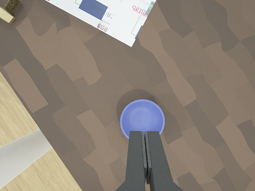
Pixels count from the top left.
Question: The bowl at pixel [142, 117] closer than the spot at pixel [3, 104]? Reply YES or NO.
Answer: YES

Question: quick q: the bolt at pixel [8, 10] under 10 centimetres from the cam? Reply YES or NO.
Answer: NO

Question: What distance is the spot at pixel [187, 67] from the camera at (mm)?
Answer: Around 279 millimetres.

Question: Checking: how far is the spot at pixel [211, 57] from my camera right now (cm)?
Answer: It's 27.9 centimetres away.

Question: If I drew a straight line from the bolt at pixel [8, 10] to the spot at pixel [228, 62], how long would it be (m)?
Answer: 0.410 metres or so.

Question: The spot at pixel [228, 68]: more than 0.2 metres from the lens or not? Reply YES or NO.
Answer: YES

